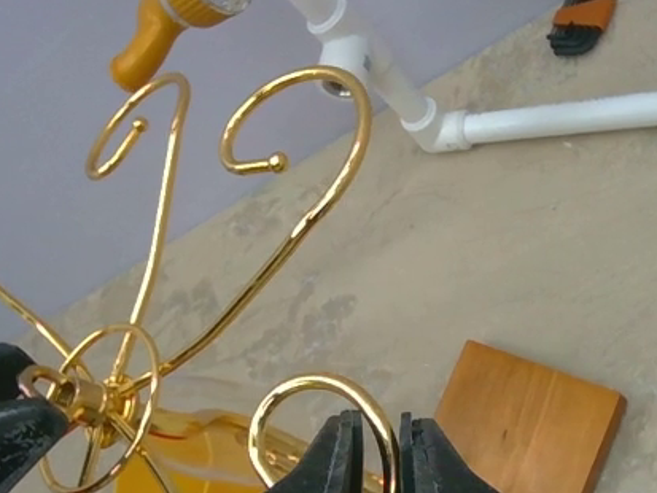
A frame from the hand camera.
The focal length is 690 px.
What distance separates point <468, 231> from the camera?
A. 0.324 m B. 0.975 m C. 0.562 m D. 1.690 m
C
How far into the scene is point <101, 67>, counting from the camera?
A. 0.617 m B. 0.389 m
A
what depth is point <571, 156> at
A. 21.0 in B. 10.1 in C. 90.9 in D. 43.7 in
A
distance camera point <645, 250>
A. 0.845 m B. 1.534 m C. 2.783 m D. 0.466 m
D
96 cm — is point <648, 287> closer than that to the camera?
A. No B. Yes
B
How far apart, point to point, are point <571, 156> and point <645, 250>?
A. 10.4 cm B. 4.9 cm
A
